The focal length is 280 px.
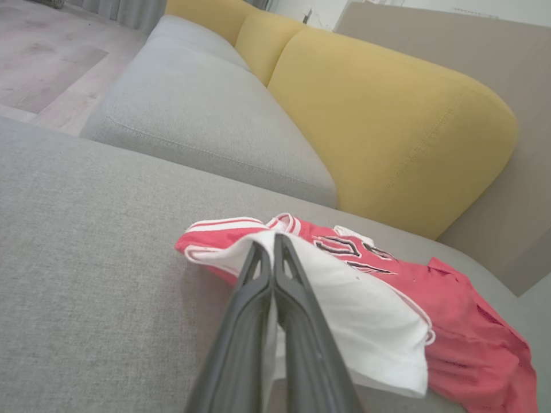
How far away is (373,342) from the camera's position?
132mm

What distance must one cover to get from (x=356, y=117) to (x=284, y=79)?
0.648m

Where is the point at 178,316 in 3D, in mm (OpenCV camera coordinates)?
(-67, 76, 189)

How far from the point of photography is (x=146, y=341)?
16.8 cm

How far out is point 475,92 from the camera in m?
0.581

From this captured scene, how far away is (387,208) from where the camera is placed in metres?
0.677

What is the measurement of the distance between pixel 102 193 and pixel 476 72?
40.93 inches

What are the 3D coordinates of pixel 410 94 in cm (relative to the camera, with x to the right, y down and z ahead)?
(30.5, -25.3, 64.6)

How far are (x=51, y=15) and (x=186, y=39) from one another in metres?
1.573

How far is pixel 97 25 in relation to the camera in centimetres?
240.8

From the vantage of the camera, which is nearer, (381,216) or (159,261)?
(159,261)

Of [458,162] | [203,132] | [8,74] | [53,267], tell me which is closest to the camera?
[53,267]

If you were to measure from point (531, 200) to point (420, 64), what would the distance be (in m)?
0.418

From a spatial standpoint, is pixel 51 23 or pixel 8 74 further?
pixel 51 23

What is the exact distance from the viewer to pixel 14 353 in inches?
5.27

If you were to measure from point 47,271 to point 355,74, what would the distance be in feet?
2.903

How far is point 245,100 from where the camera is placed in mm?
846

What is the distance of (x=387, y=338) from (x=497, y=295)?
518 millimetres

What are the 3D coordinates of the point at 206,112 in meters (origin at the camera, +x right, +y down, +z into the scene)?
(-0.150, -0.203, 0.612)

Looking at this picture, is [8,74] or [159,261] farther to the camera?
[8,74]

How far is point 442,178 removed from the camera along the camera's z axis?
64.7 centimetres

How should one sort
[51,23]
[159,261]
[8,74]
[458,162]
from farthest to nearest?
[51,23] > [8,74] > [458,162] > [159,261]

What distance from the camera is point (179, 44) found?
3.896 feet
